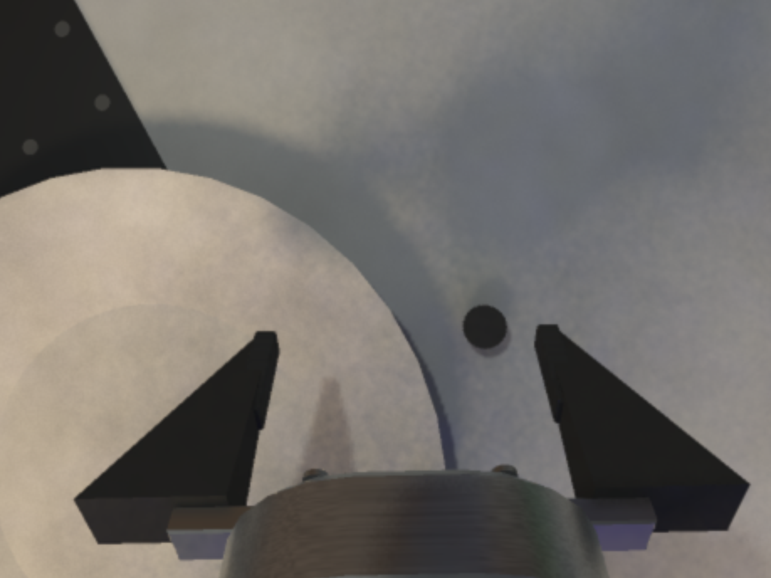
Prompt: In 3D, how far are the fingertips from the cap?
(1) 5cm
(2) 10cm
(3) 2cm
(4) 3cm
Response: (1) 5cm

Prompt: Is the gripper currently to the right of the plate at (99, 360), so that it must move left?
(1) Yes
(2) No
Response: (1) Yes

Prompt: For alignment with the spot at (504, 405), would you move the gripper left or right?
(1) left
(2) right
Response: (2) right

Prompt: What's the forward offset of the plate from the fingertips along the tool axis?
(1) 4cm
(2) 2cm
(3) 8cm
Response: (1) 4cm

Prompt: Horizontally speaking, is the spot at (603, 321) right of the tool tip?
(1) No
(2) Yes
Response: (2) Yes

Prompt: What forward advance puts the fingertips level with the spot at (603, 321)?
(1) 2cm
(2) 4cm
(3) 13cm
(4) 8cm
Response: (2) 4cm

